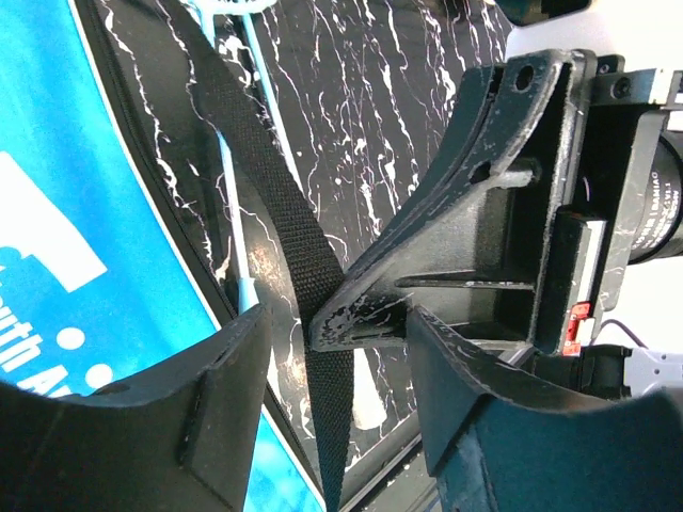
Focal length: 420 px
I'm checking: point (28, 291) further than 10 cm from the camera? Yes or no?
yes
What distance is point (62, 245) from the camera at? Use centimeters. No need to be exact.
about 23 cm
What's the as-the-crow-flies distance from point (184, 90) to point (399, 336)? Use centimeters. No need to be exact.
about 26 cm
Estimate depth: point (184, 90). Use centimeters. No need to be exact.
about 31 cm
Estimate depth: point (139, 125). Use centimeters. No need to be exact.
about 29 cm
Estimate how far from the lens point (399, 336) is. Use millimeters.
about 153 mm
